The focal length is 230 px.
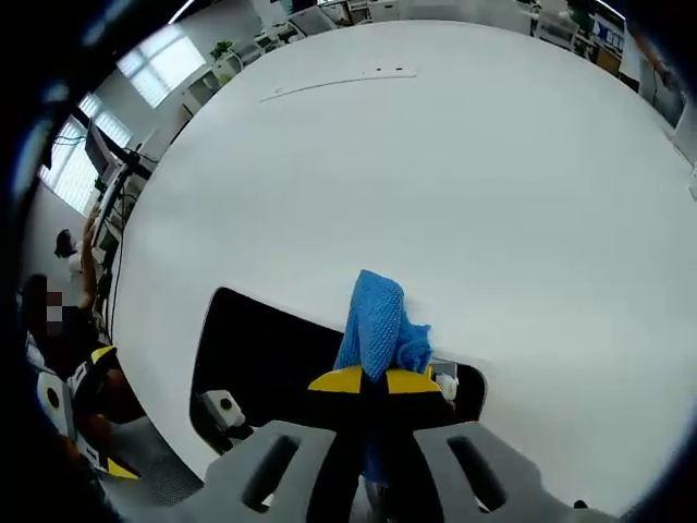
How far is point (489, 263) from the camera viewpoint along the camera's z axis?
13.4 centimetres

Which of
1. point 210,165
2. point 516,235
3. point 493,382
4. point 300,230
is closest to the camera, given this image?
point 493,382

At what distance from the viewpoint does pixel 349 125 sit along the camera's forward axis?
211 millimetres

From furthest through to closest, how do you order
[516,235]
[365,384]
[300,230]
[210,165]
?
[210,165] → [300,230] → [516,235] → [365,384]

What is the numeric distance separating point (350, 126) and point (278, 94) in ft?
0.705

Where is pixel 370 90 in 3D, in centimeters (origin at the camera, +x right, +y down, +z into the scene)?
(1.4, -22.4, 23.0)

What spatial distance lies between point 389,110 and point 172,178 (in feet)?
1.292

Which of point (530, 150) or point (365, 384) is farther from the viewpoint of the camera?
point (530, 150)

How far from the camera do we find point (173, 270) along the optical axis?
0.210 metres

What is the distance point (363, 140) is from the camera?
0.197 m

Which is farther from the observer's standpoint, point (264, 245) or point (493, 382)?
point (264, 245)

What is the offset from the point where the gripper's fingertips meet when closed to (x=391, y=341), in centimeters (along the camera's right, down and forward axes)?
(0.3, -2.2, -2.9)

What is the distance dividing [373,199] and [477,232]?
8.1 cm

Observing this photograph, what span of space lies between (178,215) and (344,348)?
1.006ft

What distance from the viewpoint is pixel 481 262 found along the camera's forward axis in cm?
13.6

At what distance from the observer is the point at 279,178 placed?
8.12 inches

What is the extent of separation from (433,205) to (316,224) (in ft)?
0.296

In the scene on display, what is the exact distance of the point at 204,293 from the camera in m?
0.184

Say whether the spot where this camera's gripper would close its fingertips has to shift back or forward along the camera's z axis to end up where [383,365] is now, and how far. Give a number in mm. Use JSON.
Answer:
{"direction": "back", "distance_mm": 33}

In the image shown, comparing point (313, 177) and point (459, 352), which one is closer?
point (459, 352)

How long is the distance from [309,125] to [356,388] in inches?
10.42

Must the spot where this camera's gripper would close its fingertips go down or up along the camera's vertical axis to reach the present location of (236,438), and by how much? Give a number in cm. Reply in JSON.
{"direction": "down", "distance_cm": 8.3}

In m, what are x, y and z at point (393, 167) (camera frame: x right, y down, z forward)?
(0.028, -0.083, 0.177)

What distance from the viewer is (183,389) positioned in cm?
15.6

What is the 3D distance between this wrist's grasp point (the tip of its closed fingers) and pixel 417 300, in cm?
4.4

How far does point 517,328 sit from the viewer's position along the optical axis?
0.380 ft

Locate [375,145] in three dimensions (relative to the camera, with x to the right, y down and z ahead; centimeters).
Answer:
(1.4, -11.2, 19.1)
